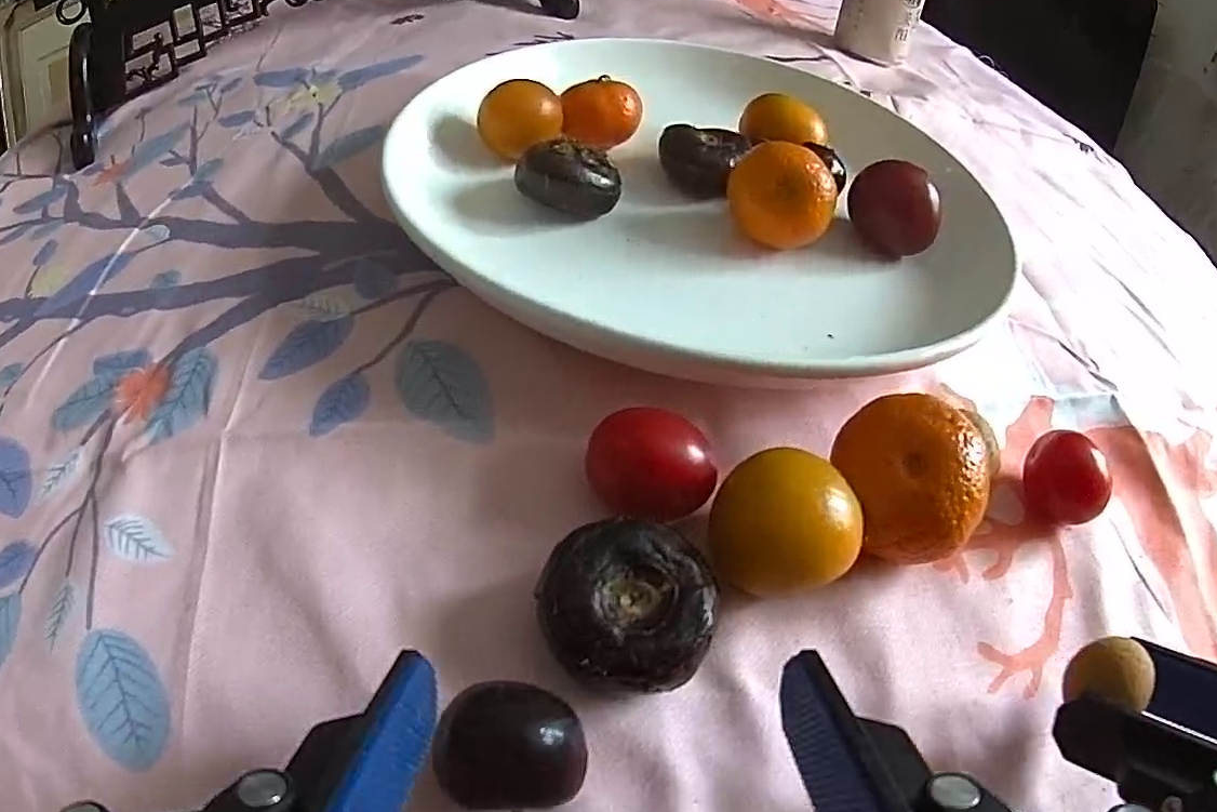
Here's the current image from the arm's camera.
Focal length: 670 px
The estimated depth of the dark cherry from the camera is 11.9 cm.
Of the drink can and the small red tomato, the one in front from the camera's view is the small red tomato.
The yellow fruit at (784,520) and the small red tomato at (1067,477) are 10.6 cm apart.
